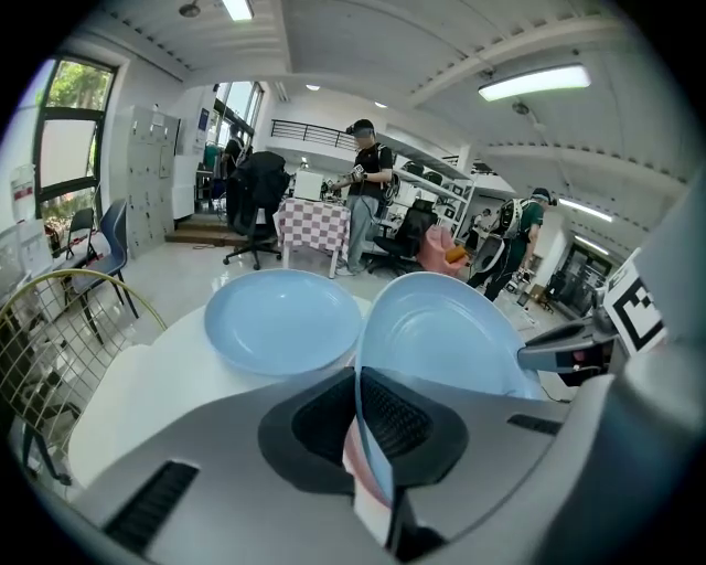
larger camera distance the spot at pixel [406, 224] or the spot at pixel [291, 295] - The spot at pixel [406, 224]
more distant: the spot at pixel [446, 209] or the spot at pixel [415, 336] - The spot at pixel [446, 209]
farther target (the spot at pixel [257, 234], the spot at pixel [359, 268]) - The spot at pixel [359, 268]
